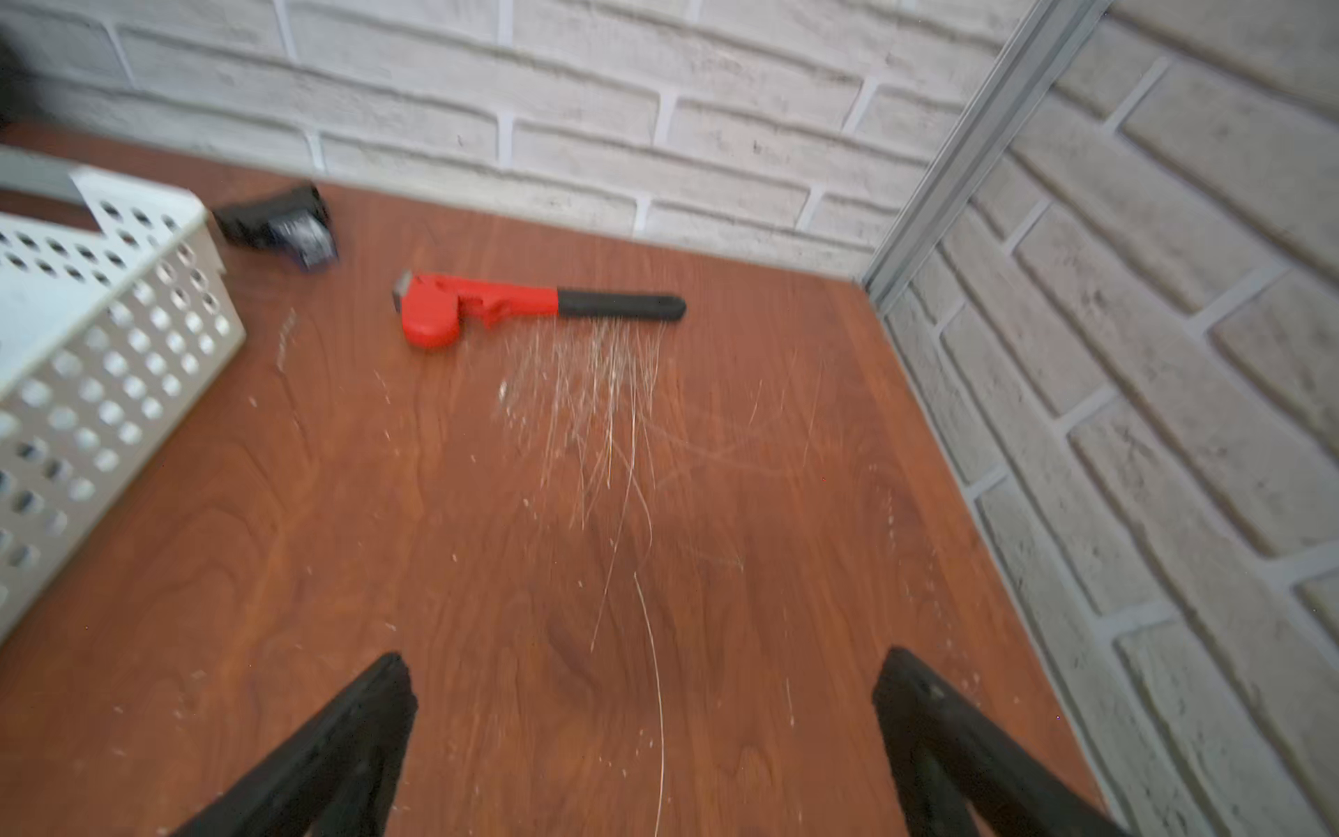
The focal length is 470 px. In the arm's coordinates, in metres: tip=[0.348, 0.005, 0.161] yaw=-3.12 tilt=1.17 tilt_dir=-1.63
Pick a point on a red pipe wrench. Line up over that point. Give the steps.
Red pipe wrench: pixel (508, 307)
Spot straight below the gripper: (577, 761)
Offset right in the image ≈ -0.073 m
Offset up in the image ≈ 0.255 m
Image right, in the arm's axes = (cos(yaw), sin(yaw)) = (cos(-3.12), sin(-3.12)) = (-1.000, -0.022)
Image up, in the arm's axes = (-sin(yaw), cos(yaw)) = (0.022, -1.000)
Move = offset right × image right + offset up × image up = -0.073 × (-1.000, -0.022) + 0.255 × (0.022, -1.000) = (0.079, -0.253) m
Target = tip + move = (0.348, 0.005) + (0.079, -0.253) = (0.427, -0.248) m
Length of the move = √(0.079² + (-0.253)²) = 0.265 m
Already lined up (within 0.02 m)? 0.265 ≥ 0.02, so no
